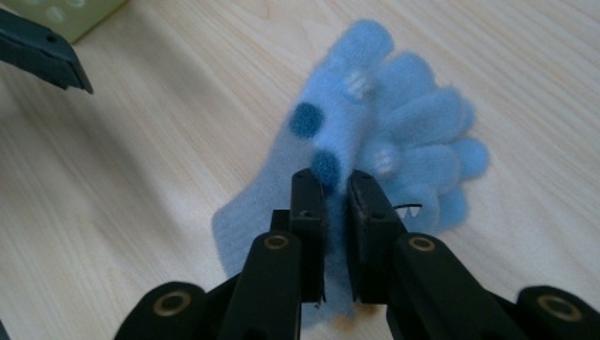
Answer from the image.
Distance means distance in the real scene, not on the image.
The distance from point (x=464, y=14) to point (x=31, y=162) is 11.1 inches.
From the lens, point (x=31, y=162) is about 7.8 inches away.
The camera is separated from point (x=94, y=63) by 8.2 inches.
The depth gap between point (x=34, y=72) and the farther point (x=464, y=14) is 1.9 inches.
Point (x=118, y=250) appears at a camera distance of 6.9 inches.
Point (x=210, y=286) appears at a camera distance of 6.4 inches.
